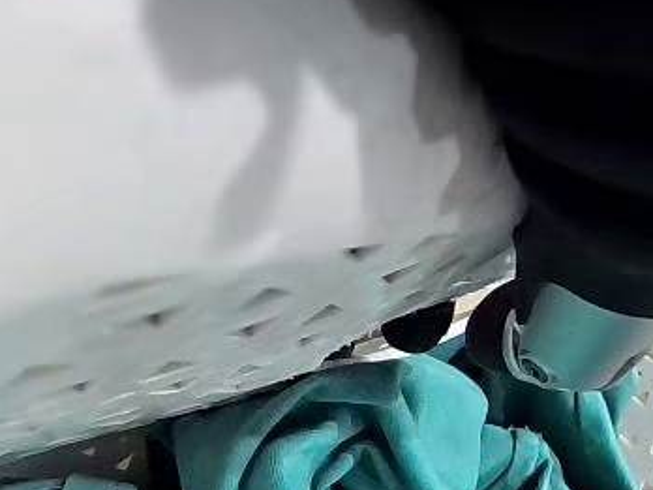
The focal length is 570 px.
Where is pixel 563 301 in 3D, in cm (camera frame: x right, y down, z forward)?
(3.2, 0.8, 7.4)

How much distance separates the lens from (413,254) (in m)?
0.073

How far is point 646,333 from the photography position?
72mm

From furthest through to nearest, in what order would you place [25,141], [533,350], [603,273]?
[533,350] → [603,273] → [25,141]

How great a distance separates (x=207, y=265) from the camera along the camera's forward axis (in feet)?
0.187

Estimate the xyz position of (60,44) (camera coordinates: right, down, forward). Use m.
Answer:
(-0.020, -0.015, 0.045)

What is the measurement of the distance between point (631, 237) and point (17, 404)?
8.8cm

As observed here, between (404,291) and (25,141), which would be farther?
(404,291)

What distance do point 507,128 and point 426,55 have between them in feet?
0.041

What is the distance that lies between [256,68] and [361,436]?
0.094 metres

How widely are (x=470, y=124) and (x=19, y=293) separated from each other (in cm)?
4.8

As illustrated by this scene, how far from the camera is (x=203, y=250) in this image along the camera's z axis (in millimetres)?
54

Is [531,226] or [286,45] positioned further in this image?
[531,226]

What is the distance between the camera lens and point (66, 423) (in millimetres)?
107

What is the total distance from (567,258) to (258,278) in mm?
37

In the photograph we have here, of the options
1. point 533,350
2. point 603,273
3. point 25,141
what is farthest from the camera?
point 533,350

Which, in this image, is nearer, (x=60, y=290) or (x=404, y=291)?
(x=60, y=290)

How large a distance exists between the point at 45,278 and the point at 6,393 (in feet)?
0.120

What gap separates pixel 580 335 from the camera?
78 millimetres

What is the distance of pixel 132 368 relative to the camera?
0.090 metres

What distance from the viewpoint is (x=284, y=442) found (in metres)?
0.115

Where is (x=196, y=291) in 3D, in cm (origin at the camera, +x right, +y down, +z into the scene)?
(-1.4, 0.5, 6.3)

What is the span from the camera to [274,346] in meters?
0.095
